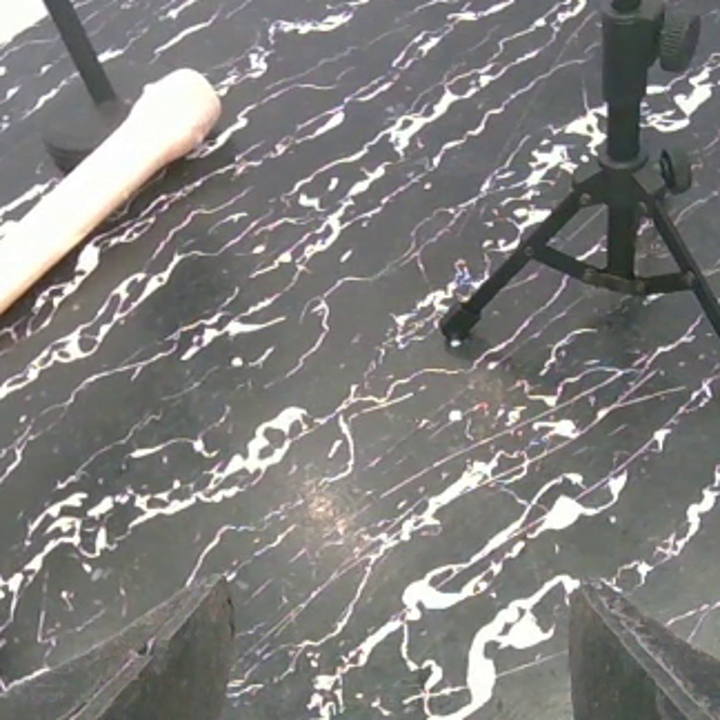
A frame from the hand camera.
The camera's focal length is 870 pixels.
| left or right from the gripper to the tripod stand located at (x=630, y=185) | right |
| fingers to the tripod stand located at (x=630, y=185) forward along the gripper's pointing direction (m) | 0.27 |
